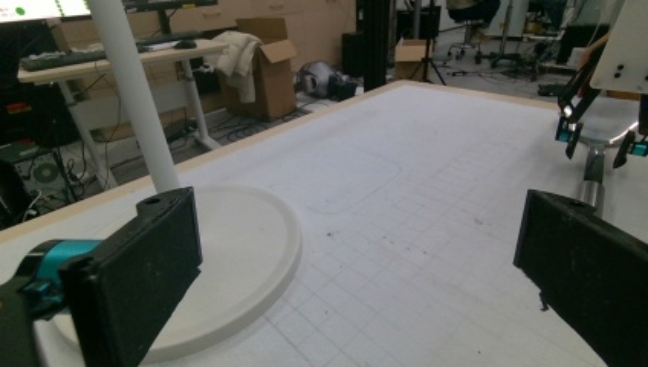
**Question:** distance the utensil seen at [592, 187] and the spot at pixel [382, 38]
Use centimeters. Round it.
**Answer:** Measured point to point, the utensil seen at [592, 187] and the spot at pixel [382, 38] are 131 cm apart.

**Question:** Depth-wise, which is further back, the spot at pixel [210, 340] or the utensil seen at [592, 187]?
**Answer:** For the spot at pixel [210, 340] versus the utensil seen at [592, 187], the deeper object is the utensil seen at [592, 187].

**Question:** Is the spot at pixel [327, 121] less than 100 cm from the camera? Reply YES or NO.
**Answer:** YES.

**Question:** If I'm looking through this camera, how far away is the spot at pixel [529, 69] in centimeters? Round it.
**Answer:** As far as I can tell, the spot at pixel [529, 69] is 330 cm from the camera.

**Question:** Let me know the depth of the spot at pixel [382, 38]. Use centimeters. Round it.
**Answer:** The scene depth at the spot at pixel [382, 38] is 148 cm.

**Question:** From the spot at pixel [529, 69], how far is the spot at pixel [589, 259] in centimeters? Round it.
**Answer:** The Euclidean distance from the spot at pixel [529, 69] to the spot at pixel [589, 259] measures 399 cm.

